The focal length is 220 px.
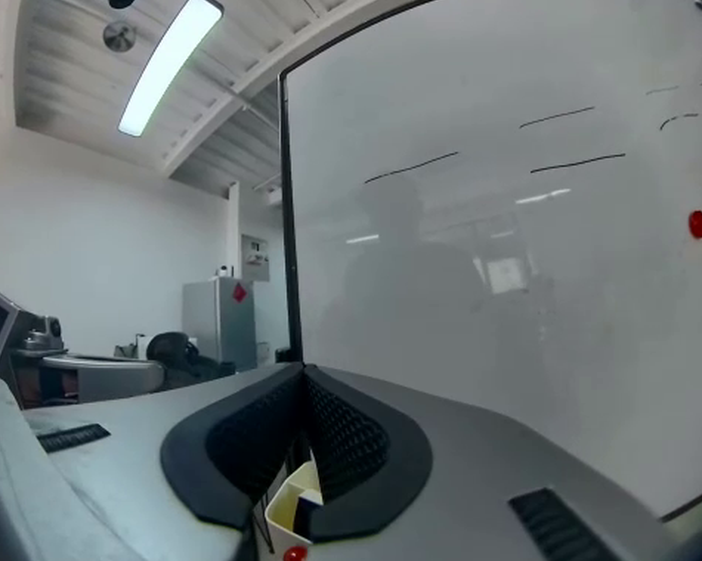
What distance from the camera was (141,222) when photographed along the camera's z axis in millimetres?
1818

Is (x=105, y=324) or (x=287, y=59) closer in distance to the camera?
(x=287, y=59)

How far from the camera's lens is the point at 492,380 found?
0.224m

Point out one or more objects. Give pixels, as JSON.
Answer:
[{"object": "box", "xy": [296, 498]}]

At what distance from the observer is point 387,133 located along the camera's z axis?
0.283m

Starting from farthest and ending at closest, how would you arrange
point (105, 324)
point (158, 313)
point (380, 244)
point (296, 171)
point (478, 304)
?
point (158, 313)
point (105, 324)
point (296, 171)
point (380, 244)
point (478, 304)

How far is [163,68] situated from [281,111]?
1395mm

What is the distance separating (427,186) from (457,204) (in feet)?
0.139

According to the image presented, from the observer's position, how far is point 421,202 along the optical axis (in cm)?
26.4

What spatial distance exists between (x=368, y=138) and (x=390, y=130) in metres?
0.035

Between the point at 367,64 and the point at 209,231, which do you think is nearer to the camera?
the point at 367,64

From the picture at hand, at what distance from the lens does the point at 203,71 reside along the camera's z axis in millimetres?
957

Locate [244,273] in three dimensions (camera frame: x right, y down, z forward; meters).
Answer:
(-1.445, -0.067, 2.831)

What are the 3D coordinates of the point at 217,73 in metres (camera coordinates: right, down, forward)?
(-1.058, -1.750, 1.183)

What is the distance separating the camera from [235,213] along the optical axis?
284.9cm

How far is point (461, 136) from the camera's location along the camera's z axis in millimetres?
244

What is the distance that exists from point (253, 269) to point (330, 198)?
9.758 feet

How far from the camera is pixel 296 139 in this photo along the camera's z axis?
0.353m
